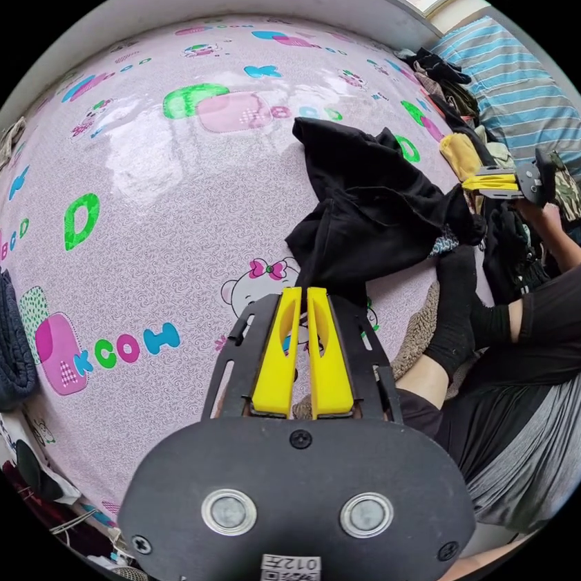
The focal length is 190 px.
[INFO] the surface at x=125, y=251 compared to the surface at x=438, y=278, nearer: the surface at x=125, y=251
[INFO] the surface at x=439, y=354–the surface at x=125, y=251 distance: 54.2cm
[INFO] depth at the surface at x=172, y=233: 24.7cm
